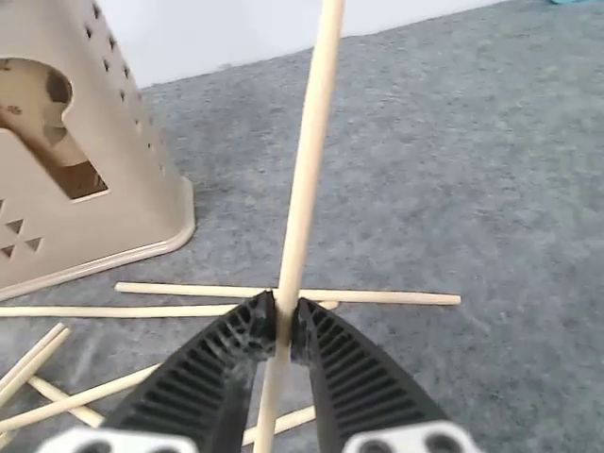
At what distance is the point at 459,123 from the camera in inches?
11.51

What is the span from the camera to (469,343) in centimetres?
19.6

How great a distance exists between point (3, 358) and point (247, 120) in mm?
219

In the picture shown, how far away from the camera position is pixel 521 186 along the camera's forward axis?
250mm

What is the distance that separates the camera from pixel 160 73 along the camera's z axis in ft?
1.379

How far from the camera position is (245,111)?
34.0 centimetres

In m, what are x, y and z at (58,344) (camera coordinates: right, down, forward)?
(-0.136, 0.063, 0.229)

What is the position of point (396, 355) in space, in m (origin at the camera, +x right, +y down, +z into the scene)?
(0.040, 0.060, 0.199)

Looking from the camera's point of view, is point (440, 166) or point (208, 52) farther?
point (208, 52)

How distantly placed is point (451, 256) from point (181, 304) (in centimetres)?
14.9

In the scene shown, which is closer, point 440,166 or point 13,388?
point 13,388

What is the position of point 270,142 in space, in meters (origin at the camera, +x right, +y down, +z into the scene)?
(-0.030, -0.062, 0.311)

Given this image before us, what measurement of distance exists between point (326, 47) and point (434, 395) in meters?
0.151

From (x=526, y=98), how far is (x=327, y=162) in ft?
0.479

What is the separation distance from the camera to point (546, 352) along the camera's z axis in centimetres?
18.8

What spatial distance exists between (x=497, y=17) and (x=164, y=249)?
337mm

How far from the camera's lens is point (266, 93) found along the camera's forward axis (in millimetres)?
351

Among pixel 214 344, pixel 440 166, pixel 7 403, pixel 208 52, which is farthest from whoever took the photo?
pixel 208 52

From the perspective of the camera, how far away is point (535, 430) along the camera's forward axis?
0.558 ft

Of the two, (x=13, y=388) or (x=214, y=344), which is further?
(x=13, y=388)

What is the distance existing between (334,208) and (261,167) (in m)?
0.066

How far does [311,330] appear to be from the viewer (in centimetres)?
10.8

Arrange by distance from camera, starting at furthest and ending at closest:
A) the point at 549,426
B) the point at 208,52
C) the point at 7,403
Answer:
the point at 208,52 → the point at 7,403 → the point at 549,426
